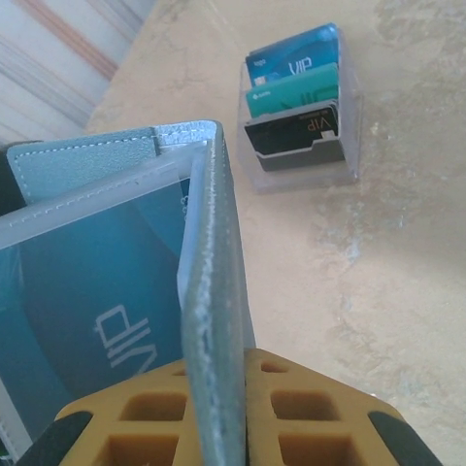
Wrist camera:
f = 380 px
Is the x-value of the credit card @ (302, 52) larger than that of the wallet @ (99, 279) in the image?
Answer: Yes.
Which has fewer pixel columns between it and the image's right edge: the wallet @ (99, 279) or the credit card @ (302, 52)?
Answer: The credit card.
Trimming the picture strip by strip from its bottom, does the wallet @ (99, 279) survive longer than the credit card @ (302, 52)?
Answer: No.
